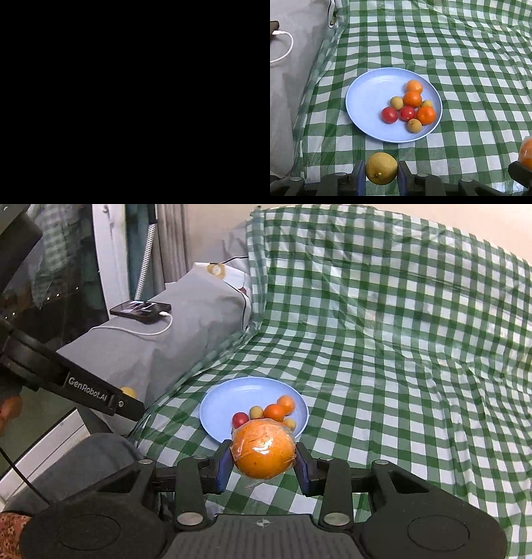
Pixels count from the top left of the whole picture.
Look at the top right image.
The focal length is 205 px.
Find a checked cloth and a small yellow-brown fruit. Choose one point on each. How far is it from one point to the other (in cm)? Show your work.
Checked cloth: at (484, 43), depth ~ 59.9 cm
Small yellow-brown fruit: at (381, 168), depth ~ 12.9 cm
Gap in the image plane ~ 44.8 cm
Depth gap = 59.9 - 12.9 = 47.0 cm
Total distance = sqrt(gap in the image plane**2 + depth gap**2) = sqrt(44.8**2 + 47.0**2) = 64.9 cm
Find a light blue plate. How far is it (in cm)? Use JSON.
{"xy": [369, 89], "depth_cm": 44.3}
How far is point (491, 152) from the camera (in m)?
0.370
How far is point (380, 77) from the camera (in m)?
0.463
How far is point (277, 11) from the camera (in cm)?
36.9
